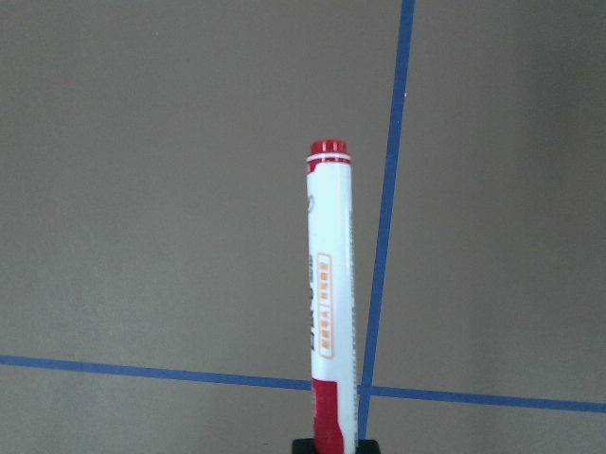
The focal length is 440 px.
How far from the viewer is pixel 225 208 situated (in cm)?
38.0

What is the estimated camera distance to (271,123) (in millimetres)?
365

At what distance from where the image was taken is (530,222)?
0.376 meters

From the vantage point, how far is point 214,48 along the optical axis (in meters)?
0.354

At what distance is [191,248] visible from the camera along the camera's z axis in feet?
1.273

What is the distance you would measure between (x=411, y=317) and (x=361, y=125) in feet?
0.578

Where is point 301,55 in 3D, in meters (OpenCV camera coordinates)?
(-0.001, -0.140, 0.354)

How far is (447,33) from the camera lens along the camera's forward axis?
0.348 metres

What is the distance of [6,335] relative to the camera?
1.341 ft

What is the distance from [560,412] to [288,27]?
424mm

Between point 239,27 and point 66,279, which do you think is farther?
point 66,279

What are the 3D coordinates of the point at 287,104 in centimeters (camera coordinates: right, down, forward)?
(-1.3, -10.3, 36.2)

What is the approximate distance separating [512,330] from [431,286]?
86 mm

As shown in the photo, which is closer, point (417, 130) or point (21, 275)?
point (417, 130)

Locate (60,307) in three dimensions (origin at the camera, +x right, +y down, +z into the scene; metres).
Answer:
(-0.223, 0.072, 0.402)

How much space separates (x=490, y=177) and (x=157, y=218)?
28.7cm

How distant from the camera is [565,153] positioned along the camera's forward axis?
1.195 feet

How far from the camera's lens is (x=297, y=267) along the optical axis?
1.279 feet

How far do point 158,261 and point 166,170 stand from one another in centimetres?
8.1

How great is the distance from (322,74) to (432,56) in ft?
0.291

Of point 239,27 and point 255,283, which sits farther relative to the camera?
point 255,283
